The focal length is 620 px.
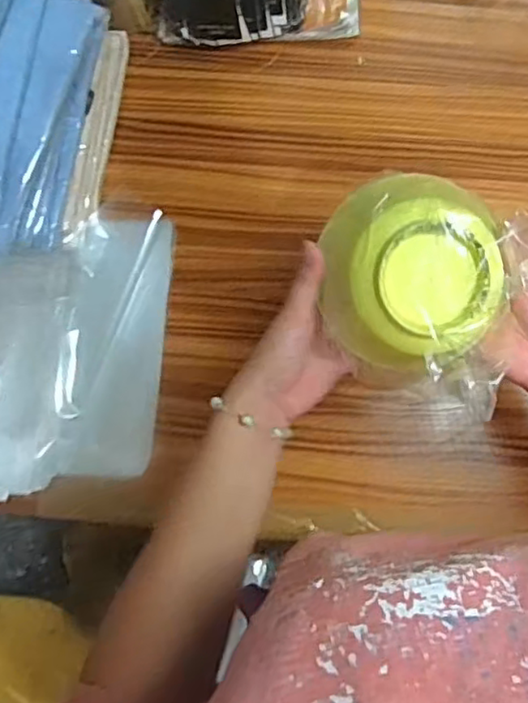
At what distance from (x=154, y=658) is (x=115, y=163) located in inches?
16.93

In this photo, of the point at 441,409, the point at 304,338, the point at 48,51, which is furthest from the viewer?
the point at 441,409

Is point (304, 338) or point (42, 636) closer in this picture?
point (304, 338)

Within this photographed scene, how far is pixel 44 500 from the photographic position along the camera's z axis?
578mm

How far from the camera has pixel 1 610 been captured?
570 mm

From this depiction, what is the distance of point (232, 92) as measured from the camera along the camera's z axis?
62.0cm

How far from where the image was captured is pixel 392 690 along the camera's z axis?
0.244m

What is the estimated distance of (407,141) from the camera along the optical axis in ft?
1.882

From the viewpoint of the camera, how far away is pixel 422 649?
259mm

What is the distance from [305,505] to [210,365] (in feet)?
0.488

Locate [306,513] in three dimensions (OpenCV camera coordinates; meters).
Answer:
(0.038, 0.131, 0.538)

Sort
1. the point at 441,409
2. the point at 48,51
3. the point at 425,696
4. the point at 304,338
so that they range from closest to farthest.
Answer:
1. the point at 425,696
2. the point at 304,338
3. the point at 48,51
4. the point at 441,409

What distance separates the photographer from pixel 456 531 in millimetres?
539

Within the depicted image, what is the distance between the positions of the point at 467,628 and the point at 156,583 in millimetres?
204

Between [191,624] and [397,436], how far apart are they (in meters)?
0.236

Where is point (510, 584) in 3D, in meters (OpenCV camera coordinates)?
(0.114, 0.105, 0.287)

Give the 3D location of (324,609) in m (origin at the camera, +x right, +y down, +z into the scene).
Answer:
(0.028, 0.109, 0.283)

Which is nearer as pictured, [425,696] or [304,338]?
[425,696]

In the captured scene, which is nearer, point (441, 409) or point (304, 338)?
point (304, 338)

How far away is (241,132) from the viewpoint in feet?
1.999

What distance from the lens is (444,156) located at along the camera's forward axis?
1.840 ft

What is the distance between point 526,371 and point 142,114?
0.446 m

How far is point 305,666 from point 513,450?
34.1 centimetres
